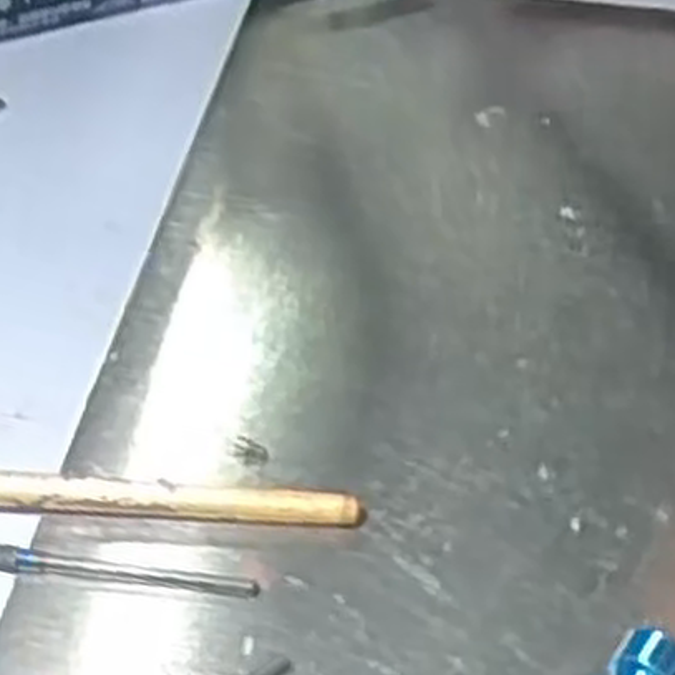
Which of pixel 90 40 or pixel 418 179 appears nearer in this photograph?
pixel 418 179

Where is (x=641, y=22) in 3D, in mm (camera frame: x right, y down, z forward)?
(64, -67, 291)

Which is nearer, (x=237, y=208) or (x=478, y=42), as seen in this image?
(x=237, y=208)

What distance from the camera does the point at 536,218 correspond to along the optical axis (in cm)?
24.9

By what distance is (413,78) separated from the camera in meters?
0.278

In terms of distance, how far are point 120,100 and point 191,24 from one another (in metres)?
0.029

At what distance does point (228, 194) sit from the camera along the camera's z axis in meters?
0.251

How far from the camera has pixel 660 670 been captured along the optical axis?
17.6cm

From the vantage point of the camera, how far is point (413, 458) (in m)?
0.211

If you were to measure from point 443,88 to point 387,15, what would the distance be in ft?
0.093

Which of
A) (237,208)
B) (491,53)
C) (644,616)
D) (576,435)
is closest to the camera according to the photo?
(644,616)

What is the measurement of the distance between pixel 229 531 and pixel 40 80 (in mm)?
126

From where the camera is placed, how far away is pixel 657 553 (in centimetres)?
19.9

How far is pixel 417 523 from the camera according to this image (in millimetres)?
202

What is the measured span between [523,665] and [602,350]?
0.207 feet

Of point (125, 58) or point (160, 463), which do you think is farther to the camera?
point (125, 58)

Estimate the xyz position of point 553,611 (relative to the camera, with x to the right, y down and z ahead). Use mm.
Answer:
(31, 39, 192)

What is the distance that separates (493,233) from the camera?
0.248 meters

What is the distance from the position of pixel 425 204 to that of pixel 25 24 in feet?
0.323

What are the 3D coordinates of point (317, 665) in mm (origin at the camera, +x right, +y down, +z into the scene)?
(-3, 46, 185)

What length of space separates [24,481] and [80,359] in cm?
3.2

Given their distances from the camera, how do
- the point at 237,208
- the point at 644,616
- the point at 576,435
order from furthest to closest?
the point at 237,208 → the point at 576,435 → the point at 644,616

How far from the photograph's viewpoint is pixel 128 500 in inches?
7.81
